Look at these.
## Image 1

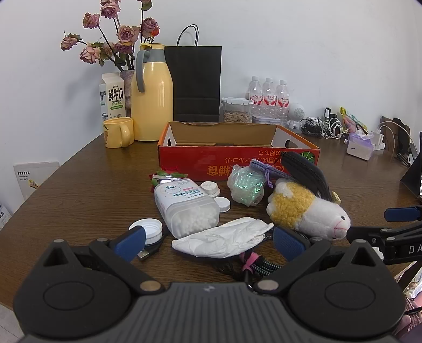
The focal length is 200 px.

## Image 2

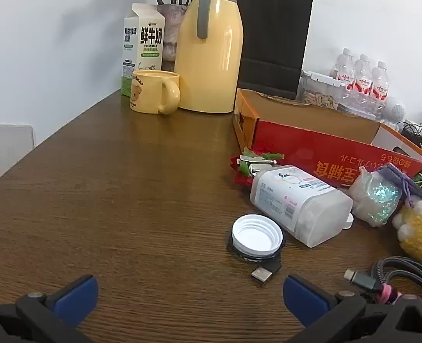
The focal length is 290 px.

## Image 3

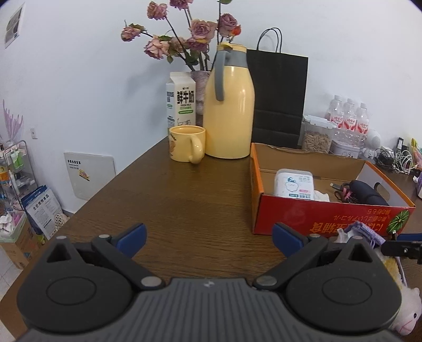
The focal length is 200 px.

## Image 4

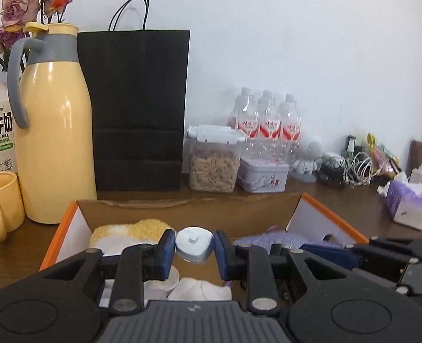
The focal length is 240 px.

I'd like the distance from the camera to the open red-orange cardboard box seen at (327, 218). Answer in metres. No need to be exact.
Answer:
The depth is 0.29 metres.
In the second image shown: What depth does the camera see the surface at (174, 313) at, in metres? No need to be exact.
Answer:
The surface at (174, 313) sits about 0.17 metres away.
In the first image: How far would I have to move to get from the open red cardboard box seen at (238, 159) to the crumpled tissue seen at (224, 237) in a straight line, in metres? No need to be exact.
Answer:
Approximately 0.18 metres.
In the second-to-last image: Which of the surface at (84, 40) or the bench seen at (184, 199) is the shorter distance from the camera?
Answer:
Going with the bench seen at (184, 199).
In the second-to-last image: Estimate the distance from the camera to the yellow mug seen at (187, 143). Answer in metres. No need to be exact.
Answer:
Its depth is about 0.47 metres.
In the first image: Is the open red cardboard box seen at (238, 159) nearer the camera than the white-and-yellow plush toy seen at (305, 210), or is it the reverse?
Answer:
I'd say the white-and-yellow plush toy.
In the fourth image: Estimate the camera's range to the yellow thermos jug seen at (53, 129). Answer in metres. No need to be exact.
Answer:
0.28 metres.
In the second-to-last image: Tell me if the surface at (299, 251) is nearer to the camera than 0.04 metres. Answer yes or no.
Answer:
No
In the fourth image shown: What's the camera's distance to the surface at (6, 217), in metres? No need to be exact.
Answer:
Estimated at 0.25 metres.
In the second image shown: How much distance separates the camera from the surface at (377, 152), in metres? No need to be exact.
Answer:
Looks like 0.34 metres.
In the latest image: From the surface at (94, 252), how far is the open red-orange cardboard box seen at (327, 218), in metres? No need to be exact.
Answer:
They're about 0.29 metres apart.
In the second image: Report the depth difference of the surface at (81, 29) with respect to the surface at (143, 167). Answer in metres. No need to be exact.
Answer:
The gap is 0.40 metres.
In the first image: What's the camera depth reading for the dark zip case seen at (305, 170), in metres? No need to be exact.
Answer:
The depth is 0.23 metres.
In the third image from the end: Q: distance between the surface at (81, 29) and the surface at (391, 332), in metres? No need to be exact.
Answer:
It comes to 0.94 metres.
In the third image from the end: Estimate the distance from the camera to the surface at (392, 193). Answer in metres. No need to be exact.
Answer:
The surface at (392, 193) sits about 0.27 metres away.
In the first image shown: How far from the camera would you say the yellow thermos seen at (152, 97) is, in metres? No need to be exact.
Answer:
0.55 metres.
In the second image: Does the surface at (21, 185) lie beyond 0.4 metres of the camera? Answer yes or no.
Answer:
No
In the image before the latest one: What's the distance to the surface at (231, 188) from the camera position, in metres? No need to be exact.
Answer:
Maybe 0.40 metres.
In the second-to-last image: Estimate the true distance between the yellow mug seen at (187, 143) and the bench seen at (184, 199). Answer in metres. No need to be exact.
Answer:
About 0.17 metres, straight-line.
